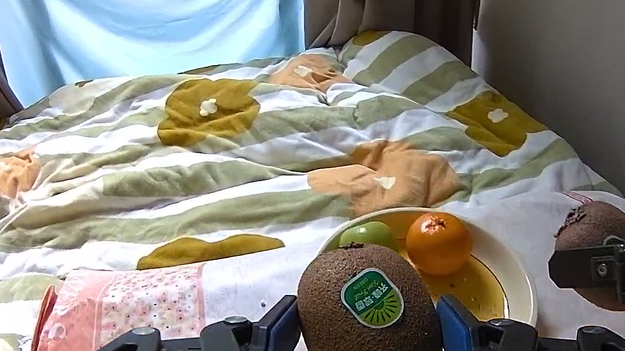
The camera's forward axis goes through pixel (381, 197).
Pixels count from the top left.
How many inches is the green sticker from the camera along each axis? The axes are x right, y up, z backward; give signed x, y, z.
0.0, -1.1, -5.1

